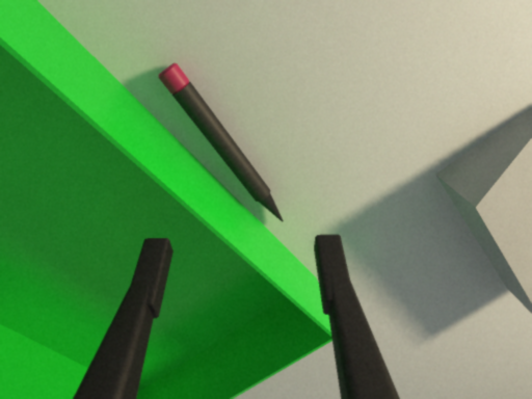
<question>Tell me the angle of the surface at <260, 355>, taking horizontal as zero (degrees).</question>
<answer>90°.</answer>
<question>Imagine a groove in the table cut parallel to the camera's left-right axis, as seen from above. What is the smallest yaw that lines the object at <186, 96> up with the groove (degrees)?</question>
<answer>58°.</answer>
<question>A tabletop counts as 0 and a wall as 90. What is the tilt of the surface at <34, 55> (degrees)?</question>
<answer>90°.</answer>
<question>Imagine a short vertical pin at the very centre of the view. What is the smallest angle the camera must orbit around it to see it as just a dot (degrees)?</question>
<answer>31°.</answer>
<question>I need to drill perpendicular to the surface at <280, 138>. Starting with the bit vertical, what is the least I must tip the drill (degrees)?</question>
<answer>0°.</answer>
